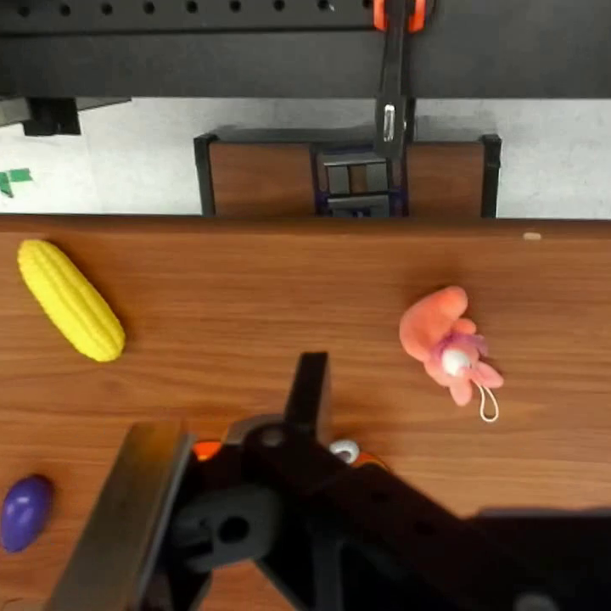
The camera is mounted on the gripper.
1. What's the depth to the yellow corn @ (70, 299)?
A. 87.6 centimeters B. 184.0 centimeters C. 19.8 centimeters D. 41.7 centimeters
D
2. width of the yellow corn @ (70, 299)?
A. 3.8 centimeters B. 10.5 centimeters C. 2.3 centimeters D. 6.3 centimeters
A
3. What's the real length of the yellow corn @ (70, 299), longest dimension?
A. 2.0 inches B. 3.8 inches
B
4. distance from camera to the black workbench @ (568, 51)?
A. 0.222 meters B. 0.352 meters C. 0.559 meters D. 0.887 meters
B
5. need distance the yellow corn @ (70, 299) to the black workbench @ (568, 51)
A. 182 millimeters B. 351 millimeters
B
